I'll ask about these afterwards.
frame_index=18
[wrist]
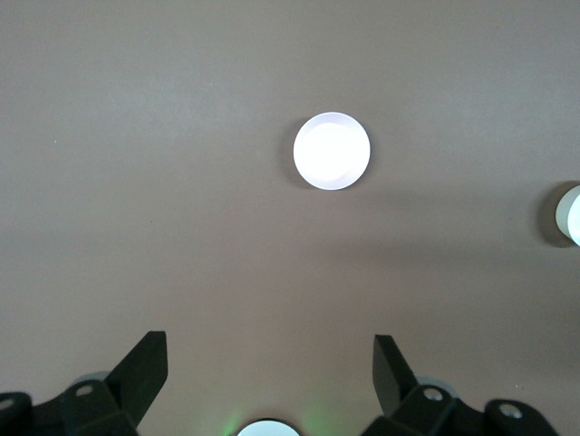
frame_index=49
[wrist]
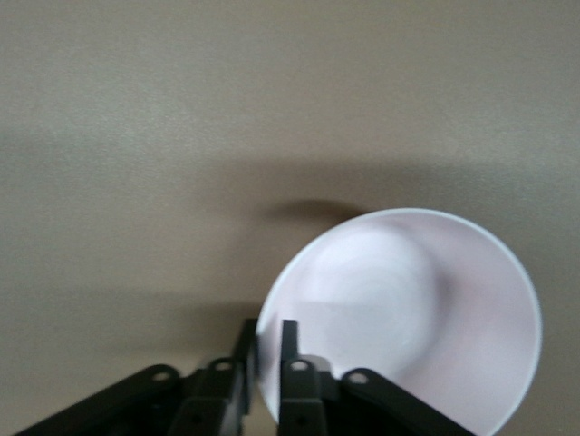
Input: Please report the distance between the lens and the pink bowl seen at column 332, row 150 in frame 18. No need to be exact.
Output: Approximately 589 mm.
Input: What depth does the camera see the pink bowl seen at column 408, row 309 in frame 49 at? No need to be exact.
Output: Around 184 mm.
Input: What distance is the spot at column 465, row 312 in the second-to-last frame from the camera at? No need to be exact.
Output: Maybe 642 mm.
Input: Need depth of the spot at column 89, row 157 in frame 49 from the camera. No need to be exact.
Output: I'd estimate 165 mm.
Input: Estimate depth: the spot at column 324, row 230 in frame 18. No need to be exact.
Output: That's 619 mm.
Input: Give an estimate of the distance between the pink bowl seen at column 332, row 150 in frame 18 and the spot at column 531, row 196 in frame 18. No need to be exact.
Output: It's about 355 mm.
